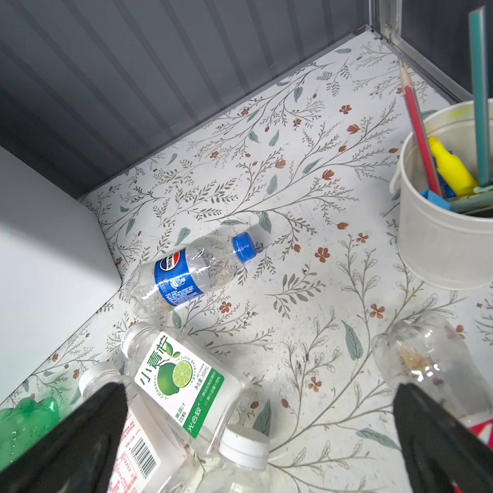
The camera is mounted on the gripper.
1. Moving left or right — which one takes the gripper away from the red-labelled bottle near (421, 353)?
Left
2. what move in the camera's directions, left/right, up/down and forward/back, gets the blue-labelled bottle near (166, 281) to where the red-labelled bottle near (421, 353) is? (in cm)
22.7 centimeters right / 3.8 centimeters down / 9.7 centimeters back
